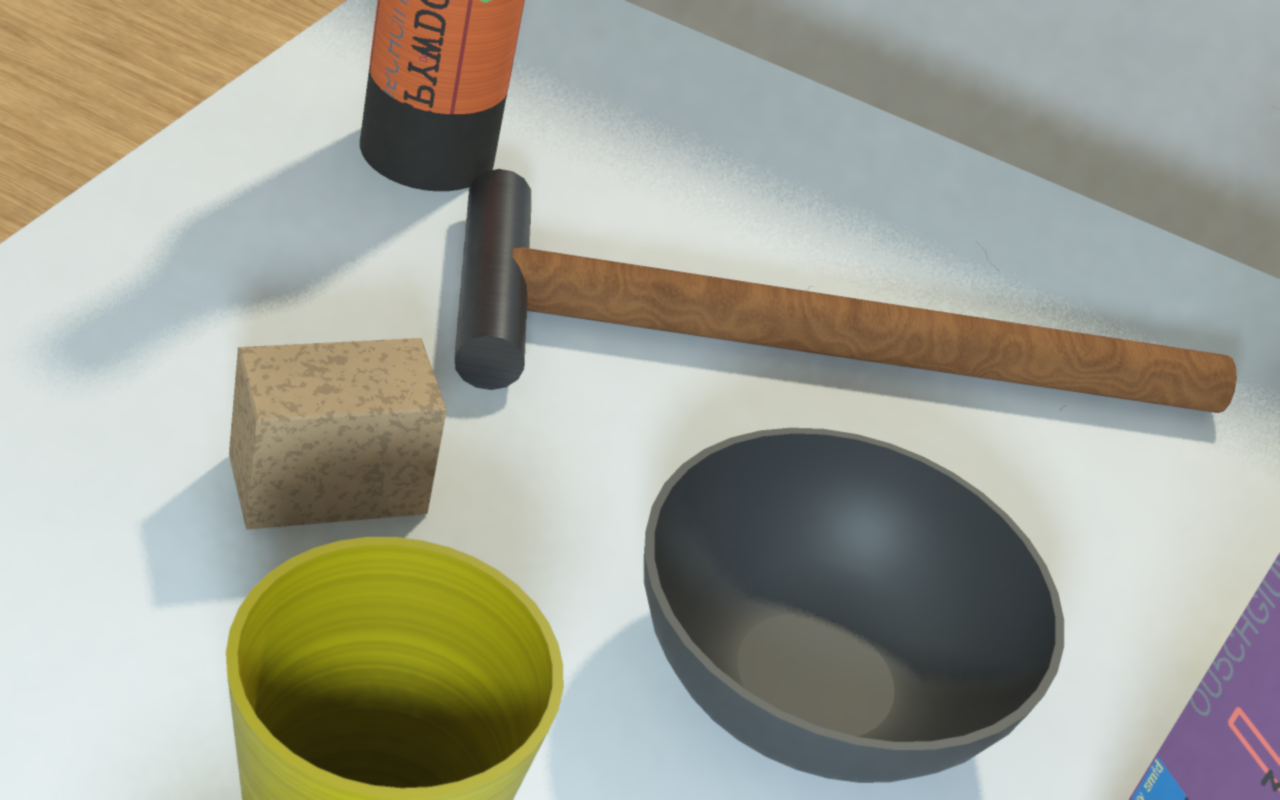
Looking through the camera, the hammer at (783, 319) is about 76.4 cm away.
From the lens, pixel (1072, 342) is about 78.4 cm away.
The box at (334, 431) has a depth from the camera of 62.8 cm.
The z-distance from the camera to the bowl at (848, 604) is 67.2 cm.
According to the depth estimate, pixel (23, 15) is 196.4 cm from the camera.
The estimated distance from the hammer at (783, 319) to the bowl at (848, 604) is 14.1 cm.
